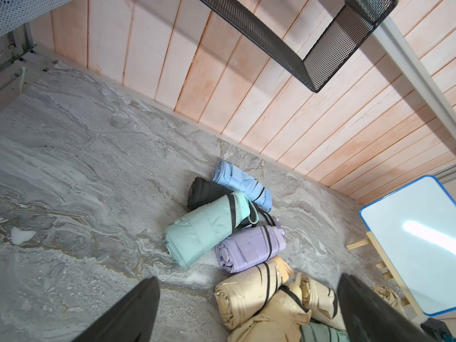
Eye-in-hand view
depth to the black umbrella located at [205, 192] = 0.357 metres
the black umbrella located at [205, 192] side-to-side offset = left: 0.082 metres
